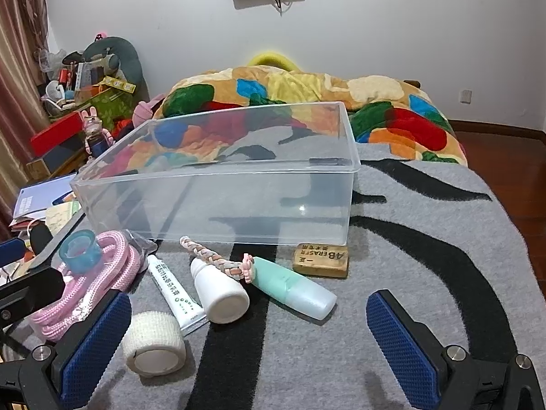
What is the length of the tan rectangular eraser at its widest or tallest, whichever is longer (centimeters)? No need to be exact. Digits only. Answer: 4
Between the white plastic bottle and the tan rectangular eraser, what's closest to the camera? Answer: white plastic bottle
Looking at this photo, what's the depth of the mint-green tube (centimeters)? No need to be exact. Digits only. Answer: 17
